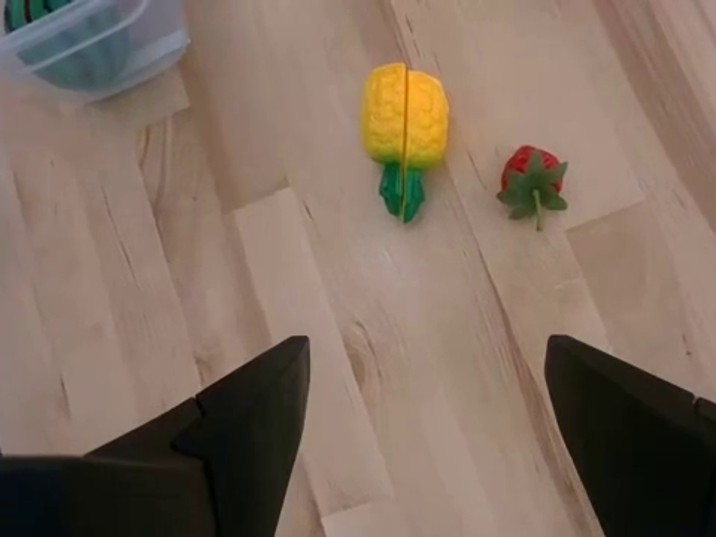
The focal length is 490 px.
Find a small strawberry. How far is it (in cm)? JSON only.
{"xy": [531, 178], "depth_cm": 24.5}
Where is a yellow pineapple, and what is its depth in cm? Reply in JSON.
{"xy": [404, 123], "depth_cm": 24.5}
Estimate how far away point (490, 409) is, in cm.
26.4
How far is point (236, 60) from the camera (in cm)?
31.3
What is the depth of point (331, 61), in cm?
30.2
